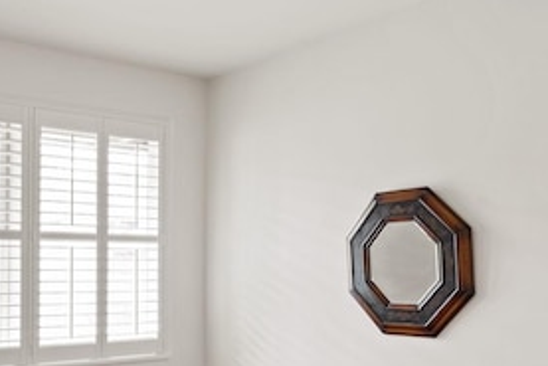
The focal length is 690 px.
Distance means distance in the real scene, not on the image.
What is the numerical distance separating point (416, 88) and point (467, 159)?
1.65ft

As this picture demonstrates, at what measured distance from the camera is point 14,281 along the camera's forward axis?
405 cm

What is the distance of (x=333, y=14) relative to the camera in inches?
158

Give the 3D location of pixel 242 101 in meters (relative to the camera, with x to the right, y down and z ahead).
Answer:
(-0.24, -0.55, 4.88)

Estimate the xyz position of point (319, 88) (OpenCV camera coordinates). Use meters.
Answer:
(0.25, -0.56, 4.34)

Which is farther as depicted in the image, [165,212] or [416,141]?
[165,212]

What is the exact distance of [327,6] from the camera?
12.7 feet

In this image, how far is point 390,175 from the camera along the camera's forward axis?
3884mm

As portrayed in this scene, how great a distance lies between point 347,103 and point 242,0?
877 millimetres

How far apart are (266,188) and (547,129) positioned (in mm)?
1831

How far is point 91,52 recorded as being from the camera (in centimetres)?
447

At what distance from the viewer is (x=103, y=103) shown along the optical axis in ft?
15.0

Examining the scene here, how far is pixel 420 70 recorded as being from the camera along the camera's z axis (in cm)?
382

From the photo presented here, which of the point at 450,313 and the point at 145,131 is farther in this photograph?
the point at 145,131

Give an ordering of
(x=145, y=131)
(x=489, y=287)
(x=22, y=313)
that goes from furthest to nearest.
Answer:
1. (x=145, y=131)
2. (x=22, y=313)
3. (x=489, y=287)

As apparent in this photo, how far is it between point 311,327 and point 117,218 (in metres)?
1.49

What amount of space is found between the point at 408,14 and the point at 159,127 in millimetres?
1843

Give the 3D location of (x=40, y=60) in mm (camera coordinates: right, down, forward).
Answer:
(-1493, -783, 4323)

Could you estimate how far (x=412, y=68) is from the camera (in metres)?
3.86

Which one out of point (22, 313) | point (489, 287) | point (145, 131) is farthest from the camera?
point (145, 131)

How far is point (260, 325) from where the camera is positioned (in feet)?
14.9

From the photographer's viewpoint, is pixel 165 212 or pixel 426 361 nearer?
pixel 426 361

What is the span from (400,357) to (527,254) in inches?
34.0
